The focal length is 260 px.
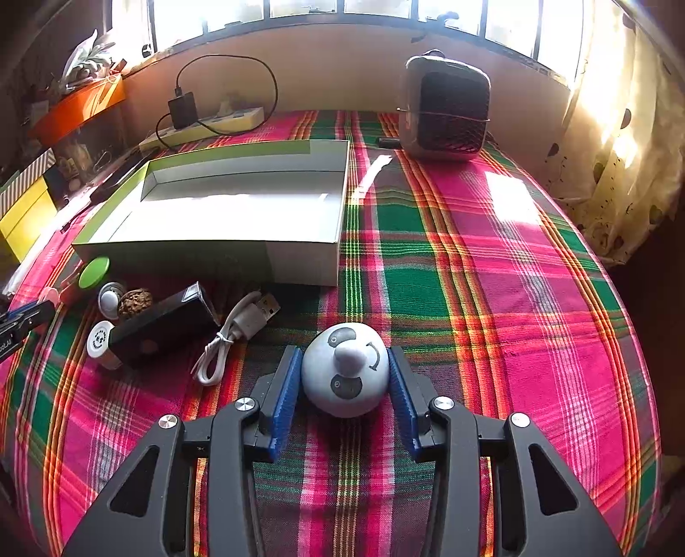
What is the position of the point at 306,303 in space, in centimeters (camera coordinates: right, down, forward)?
(-1.9, 0.9, 14.9)

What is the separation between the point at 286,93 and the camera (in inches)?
16.42

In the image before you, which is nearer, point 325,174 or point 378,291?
point 378,291

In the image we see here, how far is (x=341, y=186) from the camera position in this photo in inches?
8.94

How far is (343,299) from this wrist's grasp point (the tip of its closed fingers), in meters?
0.04

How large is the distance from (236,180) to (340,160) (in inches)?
4.23

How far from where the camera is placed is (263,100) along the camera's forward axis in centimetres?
42.5

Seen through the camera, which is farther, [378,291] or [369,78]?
[369,78]

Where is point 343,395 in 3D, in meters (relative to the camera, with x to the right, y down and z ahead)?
(0.001, 0.043, 0.100)

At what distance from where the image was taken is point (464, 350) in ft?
0.43

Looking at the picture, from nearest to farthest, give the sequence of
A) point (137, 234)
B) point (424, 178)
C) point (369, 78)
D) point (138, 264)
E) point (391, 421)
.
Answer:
point (391, 421) → point (138, 264) → point (137, 234) → point (424, 178) → point (369, 78)

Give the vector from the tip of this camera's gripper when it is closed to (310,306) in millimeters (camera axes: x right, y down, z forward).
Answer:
(-18, -26, 19)

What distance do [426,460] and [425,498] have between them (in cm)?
5.0

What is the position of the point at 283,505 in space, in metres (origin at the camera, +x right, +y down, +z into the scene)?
(-0.025, 0.094, 0.083)

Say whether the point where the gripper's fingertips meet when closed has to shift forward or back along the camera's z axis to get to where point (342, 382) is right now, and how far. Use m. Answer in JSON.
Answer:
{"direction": "back", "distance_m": 0.028}

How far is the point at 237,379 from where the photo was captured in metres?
0.12

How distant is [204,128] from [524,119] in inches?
25.95

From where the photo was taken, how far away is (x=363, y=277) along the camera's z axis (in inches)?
6.44

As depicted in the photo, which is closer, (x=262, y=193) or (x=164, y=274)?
(x=164, y=274)

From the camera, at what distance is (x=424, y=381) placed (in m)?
0.09

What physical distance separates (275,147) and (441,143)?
0.616 feet

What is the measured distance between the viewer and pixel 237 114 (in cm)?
36.7

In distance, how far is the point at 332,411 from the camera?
0.10m

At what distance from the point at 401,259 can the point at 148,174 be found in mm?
300

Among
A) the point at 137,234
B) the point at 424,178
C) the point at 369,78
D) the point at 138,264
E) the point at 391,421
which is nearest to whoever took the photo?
the point at 391,421

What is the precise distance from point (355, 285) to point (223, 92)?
539 mm

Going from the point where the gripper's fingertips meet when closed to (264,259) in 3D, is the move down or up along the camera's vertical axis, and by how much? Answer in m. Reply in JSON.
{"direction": "up", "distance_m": 0.052}
